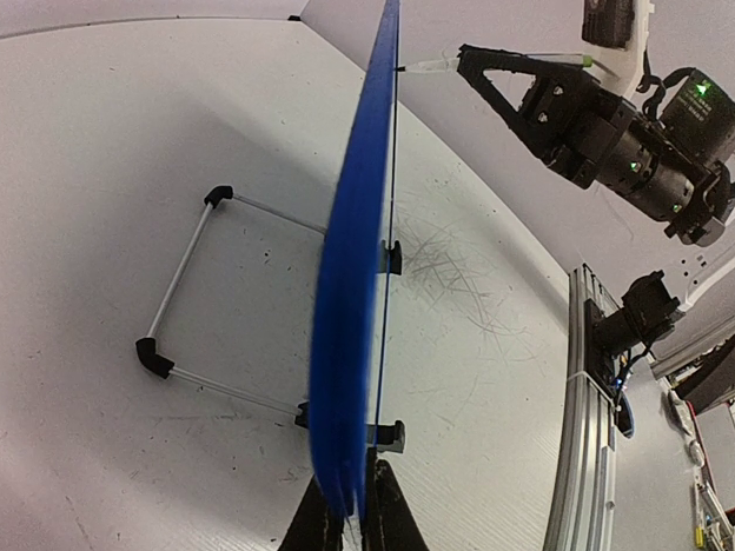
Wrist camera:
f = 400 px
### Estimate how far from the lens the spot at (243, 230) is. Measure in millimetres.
~295 mm.

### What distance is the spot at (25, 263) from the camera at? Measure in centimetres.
~17.6 cm.

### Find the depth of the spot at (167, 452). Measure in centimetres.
~17.7 cm.

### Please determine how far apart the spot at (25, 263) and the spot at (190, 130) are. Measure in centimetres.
~19.7 cm.

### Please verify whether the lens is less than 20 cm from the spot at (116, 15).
No.

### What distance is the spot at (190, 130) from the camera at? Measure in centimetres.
~32.3 cm.

